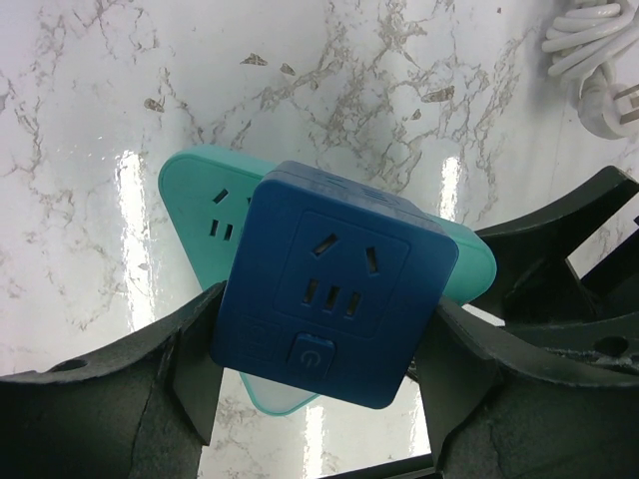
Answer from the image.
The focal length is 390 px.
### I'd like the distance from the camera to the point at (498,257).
The camera is separated from the point at (498,257) by 20.7 centimeters.

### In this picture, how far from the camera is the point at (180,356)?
The point at (180,356) lies at roughly 9.1 centimeters from the camera.

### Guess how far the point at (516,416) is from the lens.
The z-distance from the camera to the point at (516,416) is 6.4 centimeters.

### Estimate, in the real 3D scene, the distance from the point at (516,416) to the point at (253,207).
The Euclidean distance from the point at (516,416) to the point at (253,207) measures 7.5 centimeters.

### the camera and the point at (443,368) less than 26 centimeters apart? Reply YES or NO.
YES

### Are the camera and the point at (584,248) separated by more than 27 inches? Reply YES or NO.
NO

